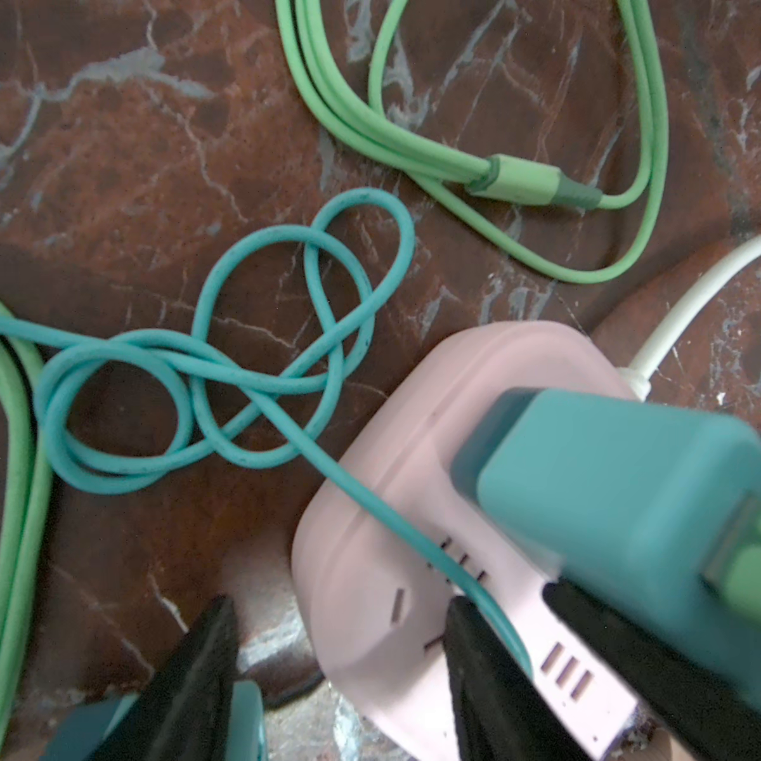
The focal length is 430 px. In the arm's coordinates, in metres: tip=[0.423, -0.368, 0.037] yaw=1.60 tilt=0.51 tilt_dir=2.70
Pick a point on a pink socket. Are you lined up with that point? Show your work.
Pink socket: pixel (370, 565)
Spot straight below the gripper: (337, 625)
Gap right in the image ≈ 0.006 m
Gap up in the image ≈ 0.014 m
Image right, in the arm's axes = (cos(yaw), sin(yaw)) = (cos(1.60), sin(1.60)) = (-0.029, 1.000)
Image up, in the arm's axes = (-sin(yaw), cos(yaw)) = (-1.000, -0.029)
Move = gap right × image right + gap up × image up = 0.006 × (-0.029, 1.000) + 0.014 × (-1.000, -0.029) = (-0.014, 0.006) m
Target = tip + move = (0.423, -0.368) + (-0.014, 0.006) = (0.409, -0.362) m
Length of the move = √((-0.014)² + 0.006²) = 0.015 m
Lined up (within 0.02 m)? 0.015 < 0.02, so yes
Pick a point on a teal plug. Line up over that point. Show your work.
Teal plug: pixel (624, 501)
Spot straight below the gripper: (337, 625)
Gap right in the image ≈ 0.028 m
Gap up in the image ≈ 0.036 m
Image right, in the arm's axes = (cos(yaw), sin(yaw)) = (cos(1.60), sin(1.60)) = (-0.029, 1.000)
Image up, in the arm's axes = (-sin(yaw), cos(yaw)) = (-1.000, -0.029)
Move = gap right × image right + gap up × image up = 0.028 × (-0.029, 1.000) + 0.036 × (-1.000, -0.029) = (-0.037, 0.027) m
Target = tip + move = (0.423, -0.368) + (-0.037, 0.027) = (0.386, -0.341) m
Length of the move = √((-0.037)² + 0.027²) = 0.046 m
Lined up already (within 0.02 m)? 0.046 ≥ 0.02, so no
